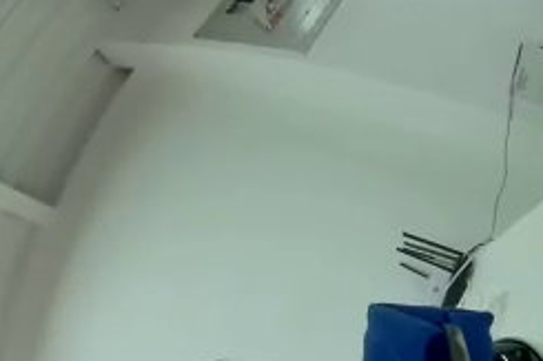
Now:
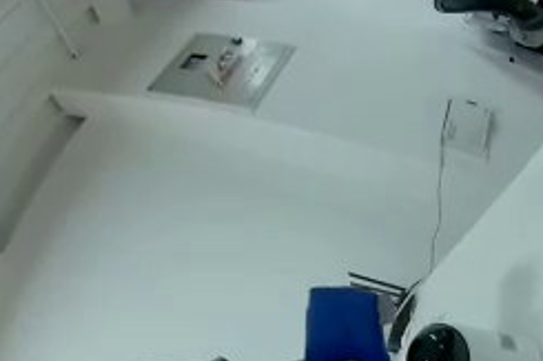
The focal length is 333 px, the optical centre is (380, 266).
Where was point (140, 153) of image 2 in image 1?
[189, 104]
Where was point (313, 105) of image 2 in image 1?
[369, 48]
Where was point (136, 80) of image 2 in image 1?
[182, 28]
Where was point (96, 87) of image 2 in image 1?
[142, 37]
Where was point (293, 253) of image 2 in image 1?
[346, 208]
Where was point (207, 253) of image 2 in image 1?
[257, 206]
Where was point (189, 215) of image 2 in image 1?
[239, 167]
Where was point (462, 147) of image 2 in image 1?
[533, 98]
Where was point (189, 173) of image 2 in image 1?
[239, 123]
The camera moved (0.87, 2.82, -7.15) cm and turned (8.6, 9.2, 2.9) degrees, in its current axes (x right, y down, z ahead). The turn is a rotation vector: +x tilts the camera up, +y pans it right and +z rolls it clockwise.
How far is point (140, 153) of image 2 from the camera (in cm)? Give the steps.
In image 1: (189, 104)
Lens distortion: too large to triangulate
Depth ~ 137.7 cm
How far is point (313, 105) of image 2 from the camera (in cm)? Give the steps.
In image 1: (369, 48)
Lens distortion: too large to triangulate
Depth ~ 129.9 cm
